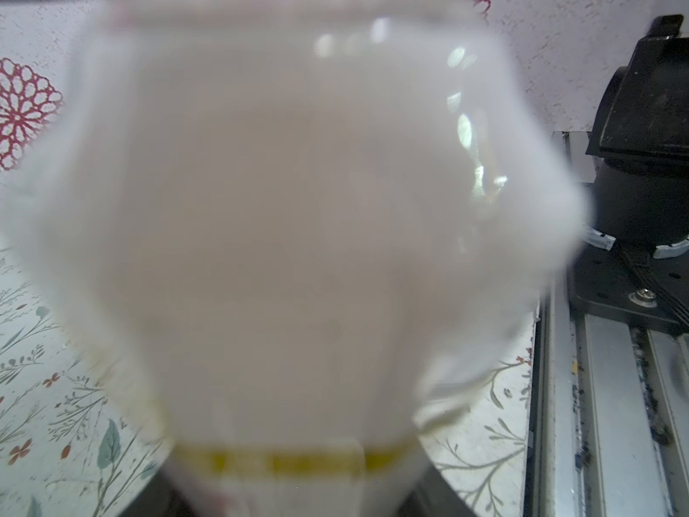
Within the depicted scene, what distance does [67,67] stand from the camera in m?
0.451

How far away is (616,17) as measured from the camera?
1.385 ft

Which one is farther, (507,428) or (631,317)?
(631,317)

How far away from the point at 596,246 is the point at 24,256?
0.682 meters

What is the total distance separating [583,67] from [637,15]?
59 millimetres

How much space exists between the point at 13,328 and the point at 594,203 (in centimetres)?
55.7

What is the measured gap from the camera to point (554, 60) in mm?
464

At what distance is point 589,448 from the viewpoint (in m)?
0.169

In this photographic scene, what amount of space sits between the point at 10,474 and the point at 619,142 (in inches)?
18.18

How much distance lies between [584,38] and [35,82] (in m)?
0.847

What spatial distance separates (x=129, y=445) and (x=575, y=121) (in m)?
0.654

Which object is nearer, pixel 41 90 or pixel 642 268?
pixel 642 268

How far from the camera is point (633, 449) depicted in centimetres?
16.9

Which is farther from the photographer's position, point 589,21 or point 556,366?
point 589,21

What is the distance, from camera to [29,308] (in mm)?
270

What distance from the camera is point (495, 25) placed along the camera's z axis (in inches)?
18.11

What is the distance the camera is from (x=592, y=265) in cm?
25.9

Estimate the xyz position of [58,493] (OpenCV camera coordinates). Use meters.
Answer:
(-0.167, 0.130, 0.146)

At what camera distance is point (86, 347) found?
226 millimetres

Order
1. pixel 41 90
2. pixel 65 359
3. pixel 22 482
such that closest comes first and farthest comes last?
pixel 22 482
pixel 65 359
pixel 41 90

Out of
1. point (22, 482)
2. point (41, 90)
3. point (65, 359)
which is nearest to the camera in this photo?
point (22, 482)

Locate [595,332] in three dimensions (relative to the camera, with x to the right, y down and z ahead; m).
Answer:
(0.164, 0.046, 0.221)

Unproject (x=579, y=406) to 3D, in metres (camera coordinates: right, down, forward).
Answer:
(0.128, 0.077, 0.185)
